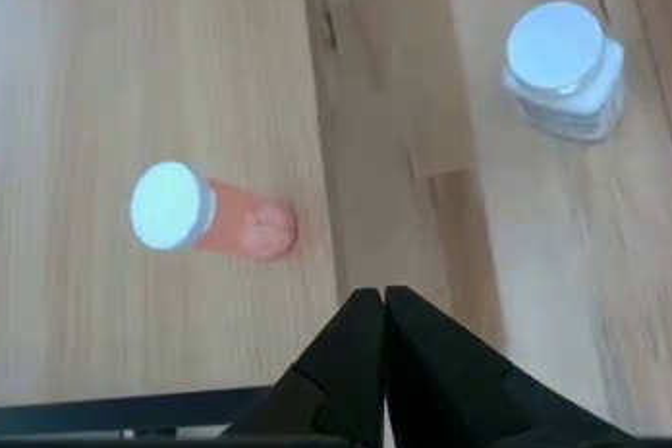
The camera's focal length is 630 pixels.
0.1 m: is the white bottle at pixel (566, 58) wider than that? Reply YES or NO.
NO
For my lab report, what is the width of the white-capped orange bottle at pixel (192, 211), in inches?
Just about 0.8 in.
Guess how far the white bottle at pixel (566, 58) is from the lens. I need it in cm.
26.2 cm, roughly.
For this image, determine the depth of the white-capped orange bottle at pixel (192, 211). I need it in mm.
Roughly 180 mm from the viewpoint.
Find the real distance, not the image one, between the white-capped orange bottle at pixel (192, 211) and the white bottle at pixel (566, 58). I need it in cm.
Roughly 17.5 cm.
